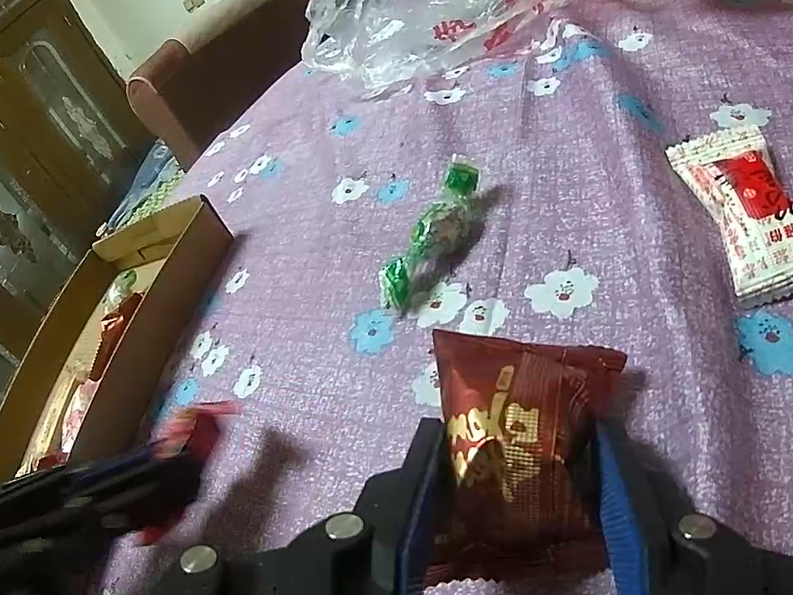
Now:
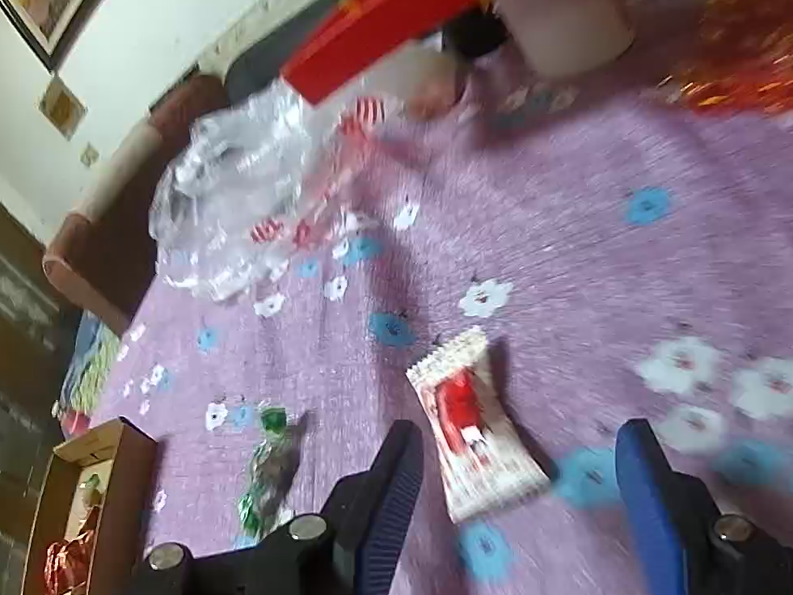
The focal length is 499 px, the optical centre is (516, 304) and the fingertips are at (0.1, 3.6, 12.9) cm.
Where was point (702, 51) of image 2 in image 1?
out of view
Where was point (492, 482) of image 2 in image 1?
out of view
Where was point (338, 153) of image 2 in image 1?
out of view
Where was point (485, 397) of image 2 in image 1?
[777, 181]
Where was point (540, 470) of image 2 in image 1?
out of view
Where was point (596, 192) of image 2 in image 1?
out of view
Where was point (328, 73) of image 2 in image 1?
out of view
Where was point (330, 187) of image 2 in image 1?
[543, 2]
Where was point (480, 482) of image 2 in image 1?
[782, 253]
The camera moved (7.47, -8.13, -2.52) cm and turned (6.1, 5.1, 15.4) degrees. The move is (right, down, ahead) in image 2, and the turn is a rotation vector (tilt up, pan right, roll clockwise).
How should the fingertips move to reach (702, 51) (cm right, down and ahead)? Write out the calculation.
In image 1: out of view, so can't triangulate
Estimated depth ≈ 26.2 cm
Right of the camera ≈ 11.4 cm
Down from the camera ≈ -15.6 cm
Offset = (right, down, depth) − fingertips = (11.4, -15.6, 26.2) − (0.1, 3.6, 12.9) = (11.3, -19.2, 13.3) cm
Between the fingers? no
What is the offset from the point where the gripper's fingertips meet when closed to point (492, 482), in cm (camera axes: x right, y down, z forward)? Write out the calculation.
In image 1: out of view, so can't triangulate
Estimated depth ≈ 16.4 cm
Right of the camera ≈ -0.8 cm
Down from the camera ≈ 6.1 cm
Offset = (right, down, depth) − fingertips = (-0.8, 6.1, 16.4) − (0.1, 3.6, 12.9) = (-0.9, 2.5, 3.5) cm
Between the fingers? no
